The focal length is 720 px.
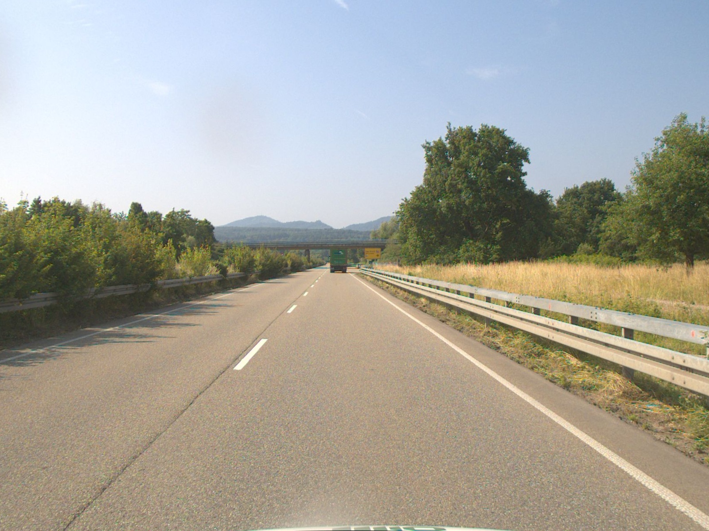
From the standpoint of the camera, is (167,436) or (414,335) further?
(414,335)

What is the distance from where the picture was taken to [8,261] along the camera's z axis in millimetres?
14422

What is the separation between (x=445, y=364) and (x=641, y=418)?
164 inches

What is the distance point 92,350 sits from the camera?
1259cm

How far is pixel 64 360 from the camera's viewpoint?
11.4 metres

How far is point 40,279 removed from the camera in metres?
15.3

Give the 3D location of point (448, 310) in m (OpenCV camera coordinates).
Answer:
(2.97, 1.36, 22.74)

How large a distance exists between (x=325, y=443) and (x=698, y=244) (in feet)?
100

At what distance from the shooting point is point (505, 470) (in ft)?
18.0

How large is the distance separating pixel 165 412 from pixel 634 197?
93.4ft

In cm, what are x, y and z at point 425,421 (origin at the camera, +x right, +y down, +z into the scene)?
(71, 149, 719)

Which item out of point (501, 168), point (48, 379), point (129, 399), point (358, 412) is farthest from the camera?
point (501, 168)

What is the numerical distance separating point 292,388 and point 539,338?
17.1 ft

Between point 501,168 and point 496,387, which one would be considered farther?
point 501,168

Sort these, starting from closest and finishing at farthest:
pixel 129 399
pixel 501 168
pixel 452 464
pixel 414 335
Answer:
1. pixel 452 464
2. pixel 129 399
3. pixel 414 335
4. pixel 501 168

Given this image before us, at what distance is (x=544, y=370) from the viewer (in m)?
10.6

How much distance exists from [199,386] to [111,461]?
341 cm

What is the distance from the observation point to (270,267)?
2772 inches

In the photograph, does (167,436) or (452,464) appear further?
(167,436)

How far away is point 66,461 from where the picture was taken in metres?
5.60

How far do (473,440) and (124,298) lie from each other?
19.2m

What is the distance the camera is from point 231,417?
23.7ft

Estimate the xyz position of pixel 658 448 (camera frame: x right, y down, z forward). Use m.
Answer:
(2.60, 1.49, 6.14)
